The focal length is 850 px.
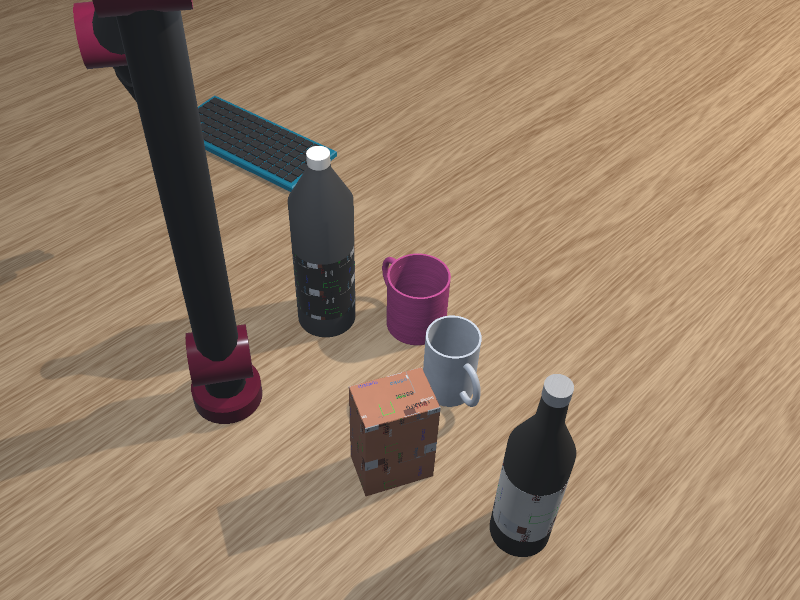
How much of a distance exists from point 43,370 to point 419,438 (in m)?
0.569

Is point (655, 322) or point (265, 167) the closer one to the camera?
point (655, 322)

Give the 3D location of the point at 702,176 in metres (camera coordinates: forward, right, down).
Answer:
(1.557, 0.556, -0.227)

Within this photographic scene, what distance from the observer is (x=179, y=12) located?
74.8 cm

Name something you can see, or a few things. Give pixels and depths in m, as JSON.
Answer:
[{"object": "bottle", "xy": [323, 247], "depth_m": 1.135}]

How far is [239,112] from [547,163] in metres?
0.592

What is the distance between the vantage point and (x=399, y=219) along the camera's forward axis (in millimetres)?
1455

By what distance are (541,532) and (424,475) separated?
0.177 metres

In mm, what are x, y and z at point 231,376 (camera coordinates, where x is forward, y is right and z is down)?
(1105, -220, 100)

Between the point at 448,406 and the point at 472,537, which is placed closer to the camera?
the point at 472,537

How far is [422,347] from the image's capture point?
126.5cm

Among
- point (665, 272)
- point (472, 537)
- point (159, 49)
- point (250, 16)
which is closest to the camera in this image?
point (159, 49)

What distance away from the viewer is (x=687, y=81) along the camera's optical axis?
1.768 m

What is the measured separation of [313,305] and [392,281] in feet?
0.408

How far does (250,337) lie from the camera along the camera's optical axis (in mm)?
1269

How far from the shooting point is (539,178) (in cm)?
154.0

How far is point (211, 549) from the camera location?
3.412 ft

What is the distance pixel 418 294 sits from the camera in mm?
1314
